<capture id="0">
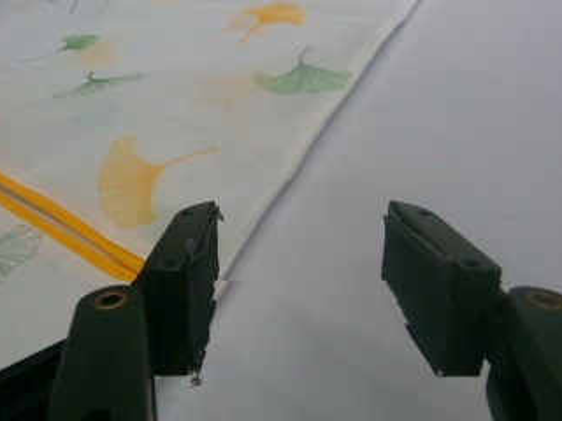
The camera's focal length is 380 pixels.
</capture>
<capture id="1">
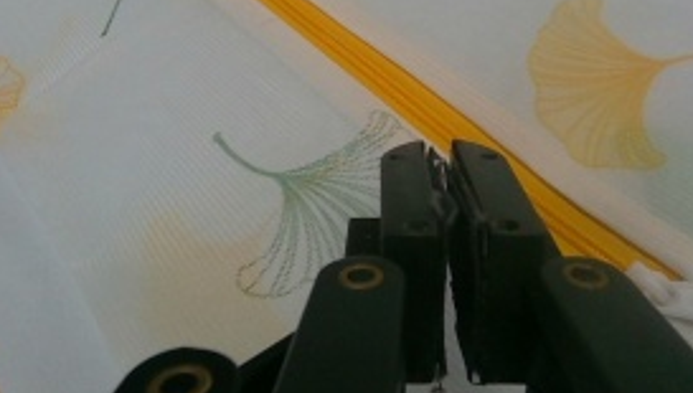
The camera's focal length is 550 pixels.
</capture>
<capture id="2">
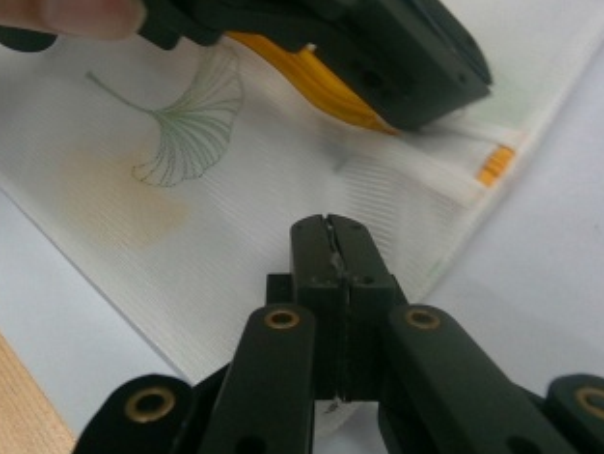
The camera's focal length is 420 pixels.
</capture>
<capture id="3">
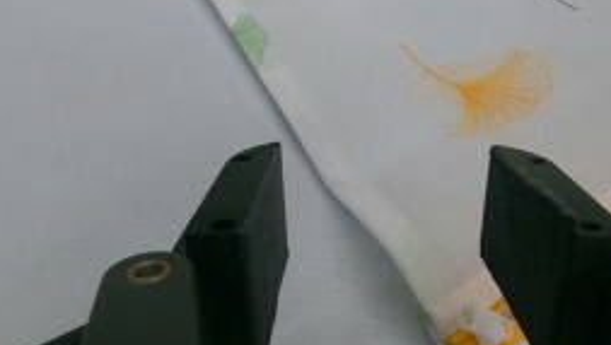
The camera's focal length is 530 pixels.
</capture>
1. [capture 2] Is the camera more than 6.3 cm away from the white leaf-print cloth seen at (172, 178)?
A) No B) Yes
B) Yes
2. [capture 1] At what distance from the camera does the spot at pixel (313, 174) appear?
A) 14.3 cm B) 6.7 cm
A) 14.3 cm
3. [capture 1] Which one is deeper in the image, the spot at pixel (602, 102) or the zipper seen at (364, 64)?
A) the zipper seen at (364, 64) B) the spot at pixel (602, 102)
A) the zipper seen at (364, 64)
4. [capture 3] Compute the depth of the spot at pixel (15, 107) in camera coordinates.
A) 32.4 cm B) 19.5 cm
B) 19.5 cm
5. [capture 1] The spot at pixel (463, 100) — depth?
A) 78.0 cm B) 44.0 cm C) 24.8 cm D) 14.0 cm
D) 14.0 cm
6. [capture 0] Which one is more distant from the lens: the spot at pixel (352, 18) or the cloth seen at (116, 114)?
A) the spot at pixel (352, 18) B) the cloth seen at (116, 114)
A) the spot at pixel (352, 18)
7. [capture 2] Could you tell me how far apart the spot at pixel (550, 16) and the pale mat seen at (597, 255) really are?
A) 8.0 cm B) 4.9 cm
A) 8.0 cm
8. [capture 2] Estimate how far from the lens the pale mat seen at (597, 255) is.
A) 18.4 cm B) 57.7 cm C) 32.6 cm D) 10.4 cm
D) 10.4 cm
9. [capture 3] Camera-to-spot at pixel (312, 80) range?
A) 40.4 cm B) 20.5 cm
B) 20.5 cm
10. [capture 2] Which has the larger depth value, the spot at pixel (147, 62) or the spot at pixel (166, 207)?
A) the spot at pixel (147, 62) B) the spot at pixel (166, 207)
A) the spot at pixel (147, 62)
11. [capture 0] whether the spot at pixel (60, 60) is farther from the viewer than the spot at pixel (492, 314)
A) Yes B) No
A) Yes
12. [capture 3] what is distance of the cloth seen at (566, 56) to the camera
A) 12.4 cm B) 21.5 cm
B) 21.5 cm
